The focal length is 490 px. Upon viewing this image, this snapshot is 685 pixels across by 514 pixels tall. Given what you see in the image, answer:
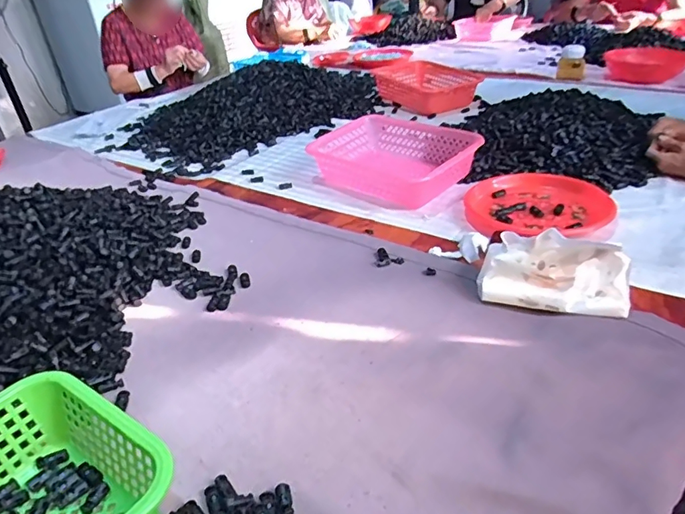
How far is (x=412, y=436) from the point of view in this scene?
1.554 feet

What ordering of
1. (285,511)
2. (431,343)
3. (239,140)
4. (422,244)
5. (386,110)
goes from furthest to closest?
(386,110)
(239,140)
(422,244)
(431,343)
(285,511)

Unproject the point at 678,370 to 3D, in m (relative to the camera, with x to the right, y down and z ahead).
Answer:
(0.365, 0.123, 0.526)

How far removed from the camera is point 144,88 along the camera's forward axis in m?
2.10

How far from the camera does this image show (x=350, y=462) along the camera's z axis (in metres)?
0.46

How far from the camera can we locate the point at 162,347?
62.0cm

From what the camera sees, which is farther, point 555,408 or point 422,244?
point 422,244

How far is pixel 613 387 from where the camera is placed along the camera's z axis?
49.3cm

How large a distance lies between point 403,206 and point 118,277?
50.1 cm

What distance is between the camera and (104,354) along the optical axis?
60.6 cm

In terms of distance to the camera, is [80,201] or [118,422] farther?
[80,201]

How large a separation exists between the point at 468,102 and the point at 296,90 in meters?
0.55

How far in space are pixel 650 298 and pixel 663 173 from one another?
1.507 ft

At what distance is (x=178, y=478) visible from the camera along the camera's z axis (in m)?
0.46

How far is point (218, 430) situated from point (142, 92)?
202.9cm

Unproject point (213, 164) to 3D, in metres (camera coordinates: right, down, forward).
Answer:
(-0.330, -0.235, 1.237)

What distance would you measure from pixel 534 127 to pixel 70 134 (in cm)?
143.6

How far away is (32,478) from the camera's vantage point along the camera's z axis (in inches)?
18.08

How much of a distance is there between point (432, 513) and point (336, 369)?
7.47 inches

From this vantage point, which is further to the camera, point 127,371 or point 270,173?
point 270,173

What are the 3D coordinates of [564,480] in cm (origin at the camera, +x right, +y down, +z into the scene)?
(18.9, 19.1, 41.4)

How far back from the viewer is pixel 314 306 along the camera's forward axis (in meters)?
0.67

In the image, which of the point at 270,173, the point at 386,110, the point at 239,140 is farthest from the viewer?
the point at 386,110
